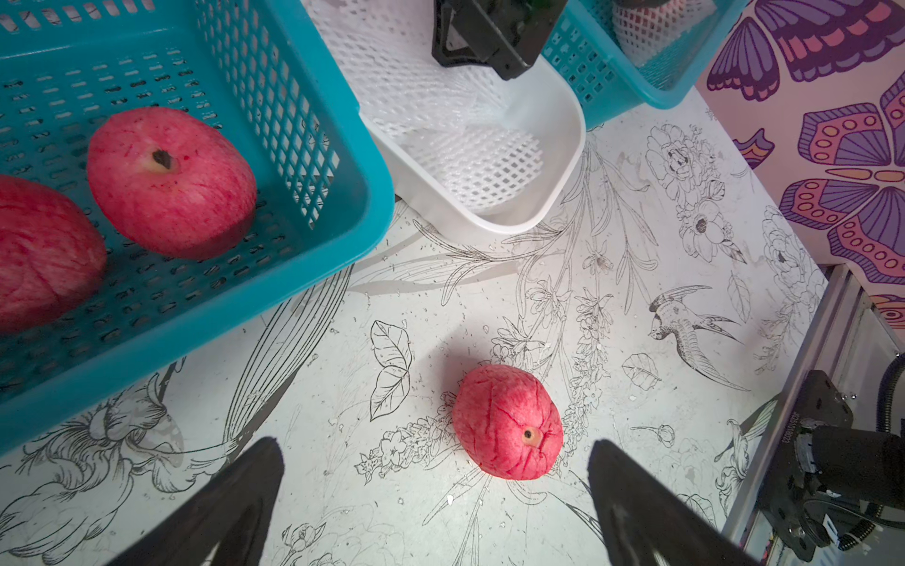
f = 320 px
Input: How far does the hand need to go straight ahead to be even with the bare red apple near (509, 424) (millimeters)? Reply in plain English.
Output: The forward offset of the bare red apple near (509, 424) from the gripper's fingertips along the approach axis is 72 millimeters.
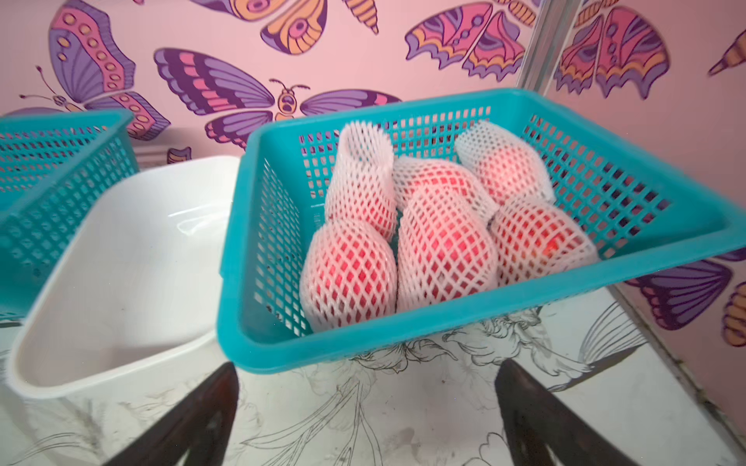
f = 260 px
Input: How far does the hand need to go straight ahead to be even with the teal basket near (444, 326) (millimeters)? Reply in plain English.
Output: The forward offset of the teal basket near (444, 326) from the gripper's fingertips along the approach axis is 38 millimeters.
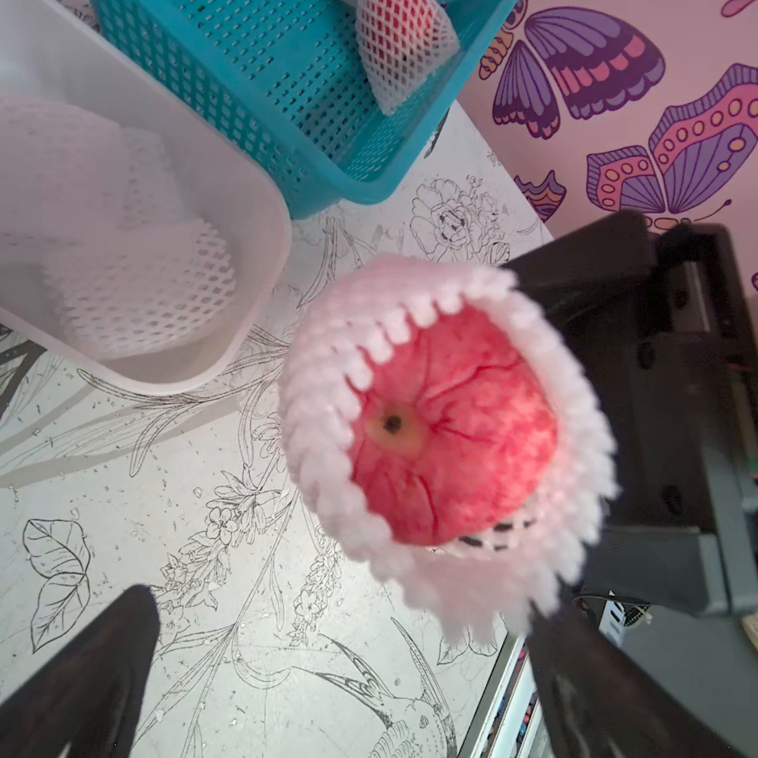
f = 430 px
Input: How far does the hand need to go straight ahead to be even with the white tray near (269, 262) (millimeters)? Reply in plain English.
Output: The forward offset of the white tray near (269, 262) from the gripper's fingertips along the approach axis is 217 millimeters.
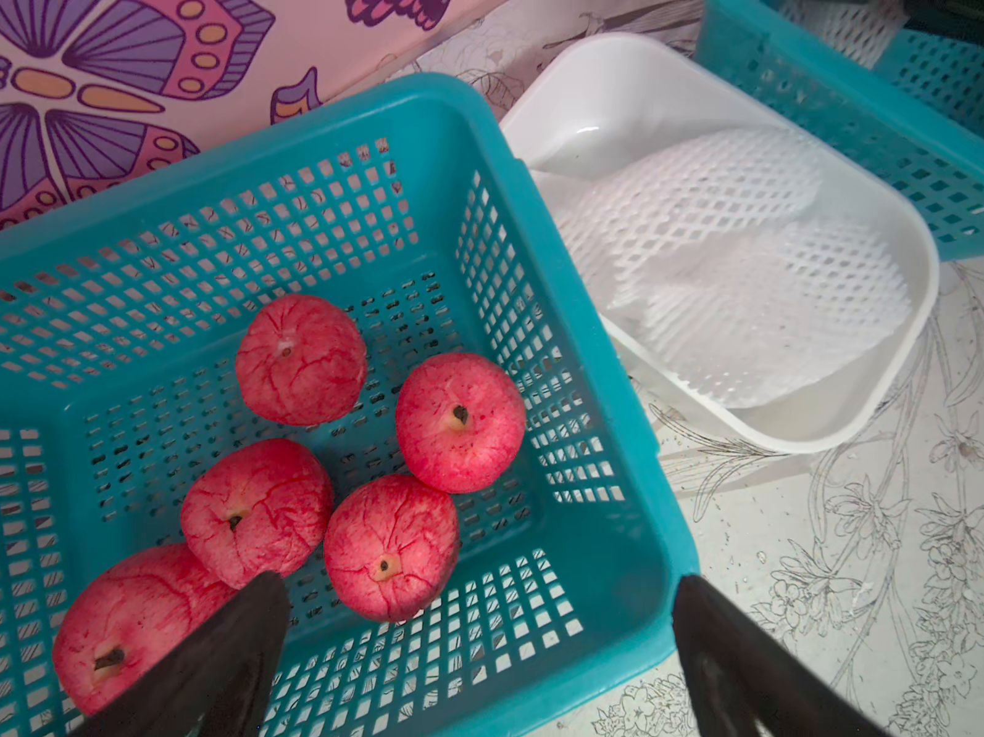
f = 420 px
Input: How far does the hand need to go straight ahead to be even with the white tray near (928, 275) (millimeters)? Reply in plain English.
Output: The forward offset of the white tray near (928, 275) from the gripper's fingertips along the approach axis is 155 millimeters.
